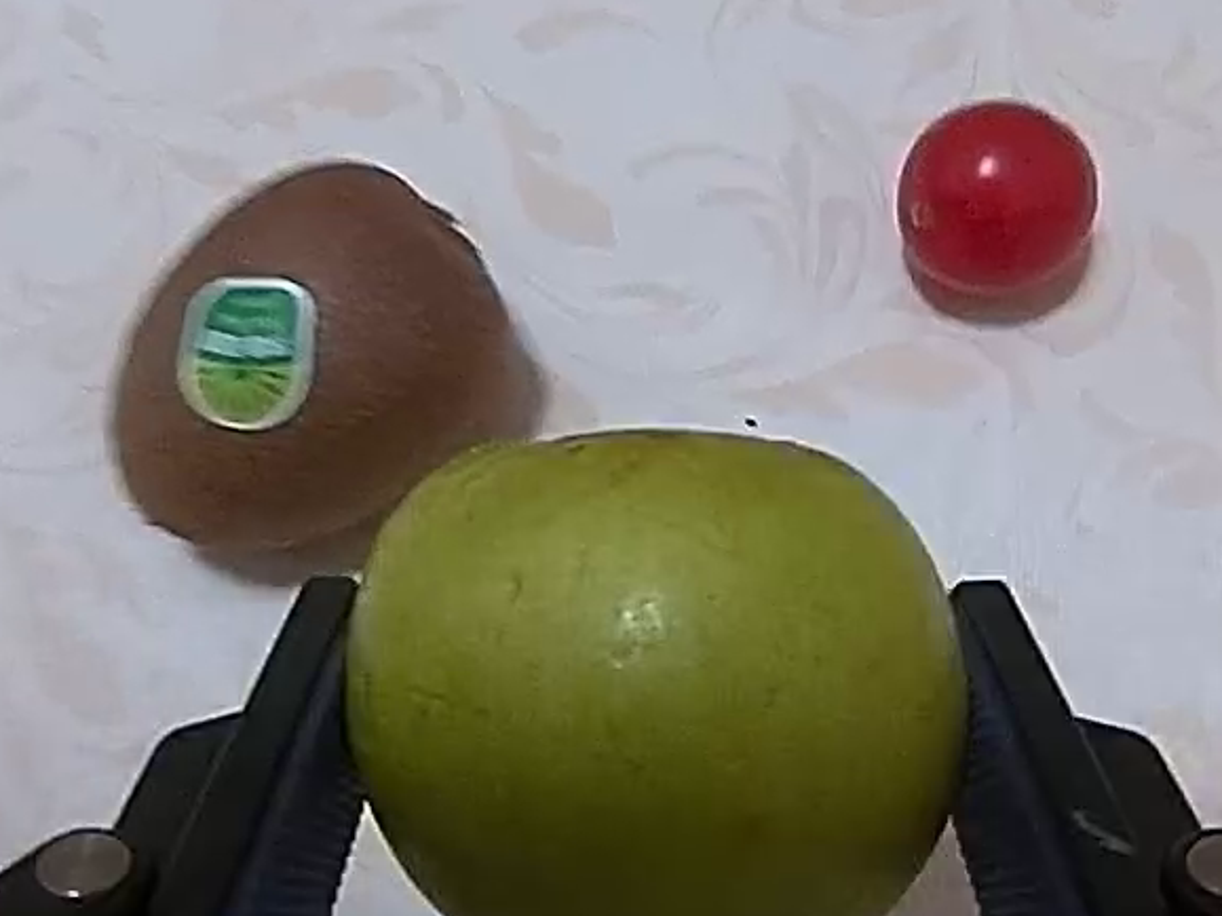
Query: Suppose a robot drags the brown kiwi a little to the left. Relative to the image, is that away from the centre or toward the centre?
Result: away from the centre
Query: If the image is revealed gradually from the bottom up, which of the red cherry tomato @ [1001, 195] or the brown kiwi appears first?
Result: the brown kiwi
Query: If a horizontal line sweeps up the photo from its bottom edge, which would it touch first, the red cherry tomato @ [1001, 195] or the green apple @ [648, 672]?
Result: the green apple
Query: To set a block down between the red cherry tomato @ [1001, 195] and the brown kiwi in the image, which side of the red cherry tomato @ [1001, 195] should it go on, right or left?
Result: left
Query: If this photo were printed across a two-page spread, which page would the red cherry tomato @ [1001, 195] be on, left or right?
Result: right
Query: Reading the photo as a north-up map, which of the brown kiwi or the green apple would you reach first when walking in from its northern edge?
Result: the brown kiwi
